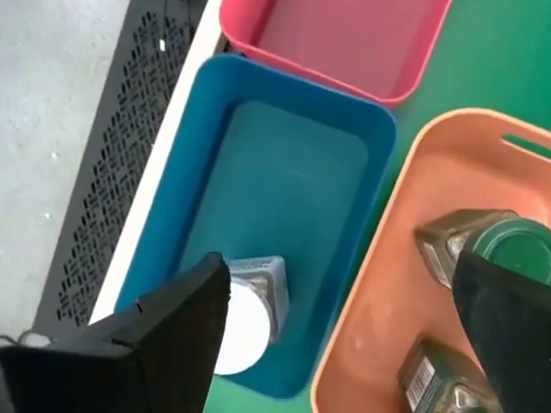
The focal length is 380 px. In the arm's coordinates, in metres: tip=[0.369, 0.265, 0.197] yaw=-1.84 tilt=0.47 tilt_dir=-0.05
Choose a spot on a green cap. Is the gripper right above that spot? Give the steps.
Green cap: pixel (518, 244)
Spot straight below the gripper: (345, 260)
Gap right in the image: about 0.080 m
Gap up in the image: about 0.008 m
Image right, in the arm's axes = (cos(yaw), sin(yaw)) = (cos(-1.84), sin(-1.84)) = (-0.266, -0.964)
Image up, in the arm's axes = (-sin(yaw), cos(yaw)) = (0.964, -0.266)
Move = gap right * image right + gap up * image up = 0.080 * (-0.266, -0.964) + 0.008 * (0.964, -0.266) = (-0.014, -0.079) m
Target = tip + move = (0.369, 0.265) + (-0.014, -0.079) = (0.355, 0.186) m
Length of the move = sqrt((-0.014)^2 + (-0.079)^2) = 0.080 m
Lined up (within 0.02 m)? 0.080 >= 0.02, so no
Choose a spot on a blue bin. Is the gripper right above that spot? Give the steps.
Blue bin: pixel (274, 169)
Spot straight below the gripper: (345, 260)
Gap right in the image: about -0.053 m
Gap up in the image: about 0.067 m
Image right, in the arm's axes = (cos(yaw), sin(yaw)) = (cos(-1.84), sin(-1.84)) = (-0.266, -0.964)
Image up, in the arm's axes = (-sin(yaw), cos(yaw)) = (0.964, -0.266)
Move = gap right * image right + gap up * image up = -0.053 * (-0.266, -0.964) + 0.067 * (0.964, -0.266) = (0.079, 0.033) m
Target = tip + move = (0.369, 0.265) + (0.079, 0.033) = (0.448, 0.298) m
Length of the move = sqrt(0.079^2 + 0.033^2) = 0.086 m
Lined up (within 0.02 m)? 0.086 >= 0.02, so no
